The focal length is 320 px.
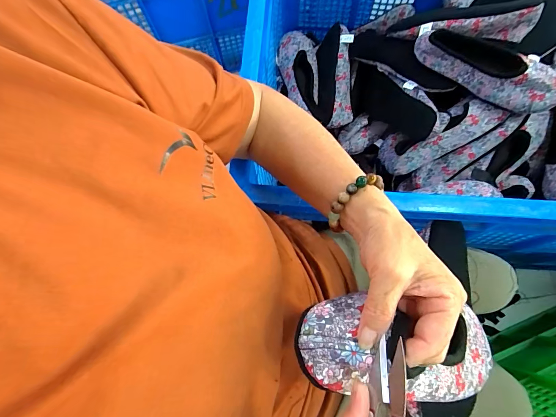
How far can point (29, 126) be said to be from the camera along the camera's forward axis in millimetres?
156

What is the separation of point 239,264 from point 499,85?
0.618m

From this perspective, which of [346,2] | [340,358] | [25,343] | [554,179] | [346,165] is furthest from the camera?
[346,2]

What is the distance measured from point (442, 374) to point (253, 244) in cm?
20.4

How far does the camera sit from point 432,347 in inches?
7.63

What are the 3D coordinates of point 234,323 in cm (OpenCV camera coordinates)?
(-2.9, 7.7, 21.0)

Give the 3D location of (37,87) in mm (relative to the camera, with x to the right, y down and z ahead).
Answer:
(-111, -56, 158)

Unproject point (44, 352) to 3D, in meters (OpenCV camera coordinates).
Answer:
(-0.102, 0.063, 0.142)

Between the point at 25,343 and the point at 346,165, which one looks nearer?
the point at 25,343

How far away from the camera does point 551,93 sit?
0.543 meters

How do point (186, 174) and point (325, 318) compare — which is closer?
point (186, 174)

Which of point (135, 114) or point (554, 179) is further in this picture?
point (554, 179)

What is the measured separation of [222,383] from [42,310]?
0.366ft

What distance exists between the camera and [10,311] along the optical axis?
0.134 metres

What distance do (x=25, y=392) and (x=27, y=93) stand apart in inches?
5.20

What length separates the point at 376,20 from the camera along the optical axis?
853mm

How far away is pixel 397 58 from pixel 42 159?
2.267 feet

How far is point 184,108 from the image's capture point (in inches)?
9.17

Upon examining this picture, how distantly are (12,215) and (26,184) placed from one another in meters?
0.016

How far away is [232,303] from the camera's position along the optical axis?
0.209 m

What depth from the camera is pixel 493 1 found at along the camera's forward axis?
2.075 feet

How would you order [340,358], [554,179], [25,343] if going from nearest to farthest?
[25,343]
[340,358]
[554,179]

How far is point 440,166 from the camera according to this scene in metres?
0.669
